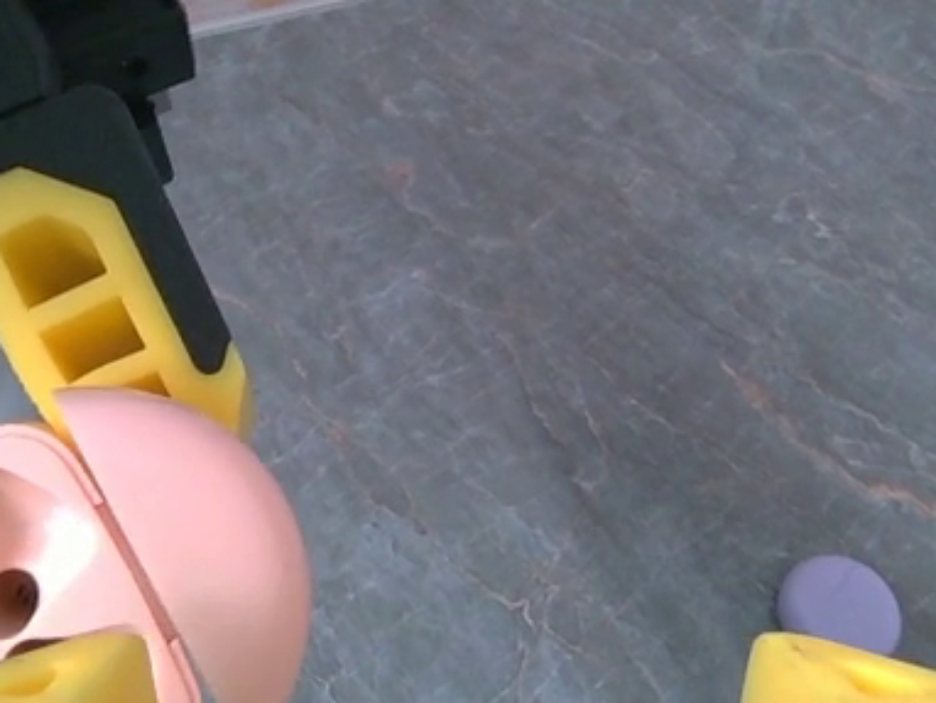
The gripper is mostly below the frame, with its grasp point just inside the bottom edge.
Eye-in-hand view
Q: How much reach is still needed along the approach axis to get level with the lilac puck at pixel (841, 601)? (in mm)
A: 239 millimeters forward.
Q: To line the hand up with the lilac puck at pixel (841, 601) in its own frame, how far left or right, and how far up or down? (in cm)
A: Move the gripper 17 centimeters to the right and 21 centimeters down.
